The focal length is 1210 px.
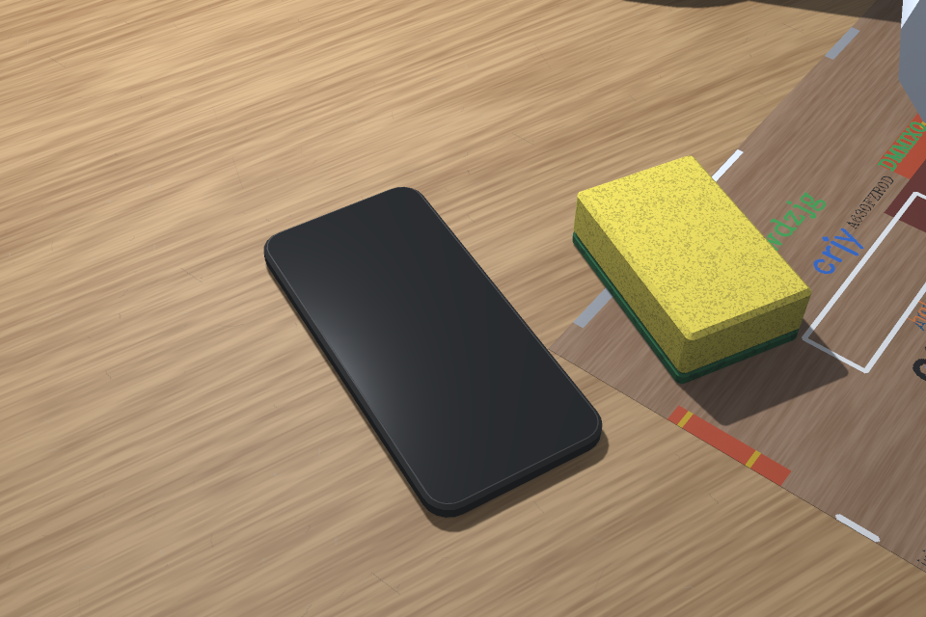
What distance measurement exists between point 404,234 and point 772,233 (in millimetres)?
160

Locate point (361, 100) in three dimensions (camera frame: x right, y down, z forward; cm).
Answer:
(-4.9, -10.1, 58.4)

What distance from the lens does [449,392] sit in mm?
460

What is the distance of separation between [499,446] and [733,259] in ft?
0.397

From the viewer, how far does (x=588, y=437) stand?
0.447 m

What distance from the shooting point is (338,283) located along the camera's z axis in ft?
1.625

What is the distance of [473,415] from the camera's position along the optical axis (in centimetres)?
45.3

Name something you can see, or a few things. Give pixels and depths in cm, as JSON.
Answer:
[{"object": "phone", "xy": [431, 351], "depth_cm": 47.3}]

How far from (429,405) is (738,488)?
4.64 inches

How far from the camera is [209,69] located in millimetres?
598

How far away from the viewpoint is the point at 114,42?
2.007 ft

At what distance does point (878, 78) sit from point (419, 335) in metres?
0.283

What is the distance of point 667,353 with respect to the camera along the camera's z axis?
1.545ft

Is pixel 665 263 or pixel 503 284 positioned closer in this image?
pixel 665 263

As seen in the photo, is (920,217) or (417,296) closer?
(417,296)

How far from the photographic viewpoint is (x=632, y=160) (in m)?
0.558

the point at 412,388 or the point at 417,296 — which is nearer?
the point at 412,388

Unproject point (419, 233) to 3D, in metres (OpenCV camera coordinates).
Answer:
(-0.019, -0.032, 0.515)
